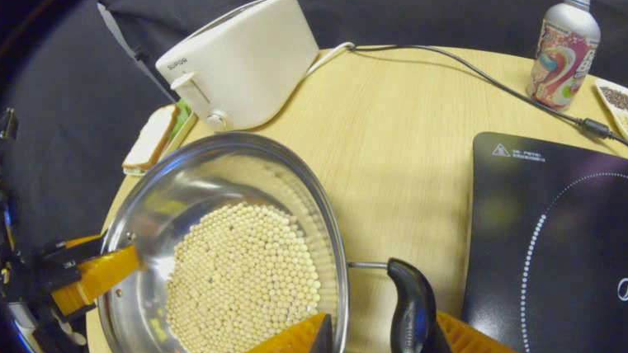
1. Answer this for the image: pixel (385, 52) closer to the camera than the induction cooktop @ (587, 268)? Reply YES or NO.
NO
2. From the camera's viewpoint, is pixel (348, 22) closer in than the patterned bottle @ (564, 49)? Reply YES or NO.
NO
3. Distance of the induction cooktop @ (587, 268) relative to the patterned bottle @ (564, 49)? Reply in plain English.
24.3cm
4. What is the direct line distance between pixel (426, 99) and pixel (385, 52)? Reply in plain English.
That's roughly 17.6cm.
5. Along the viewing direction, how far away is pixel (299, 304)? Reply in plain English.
Somewhere near 17.8cm.
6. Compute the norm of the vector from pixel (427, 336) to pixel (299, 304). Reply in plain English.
The distance is about 10.7cm.
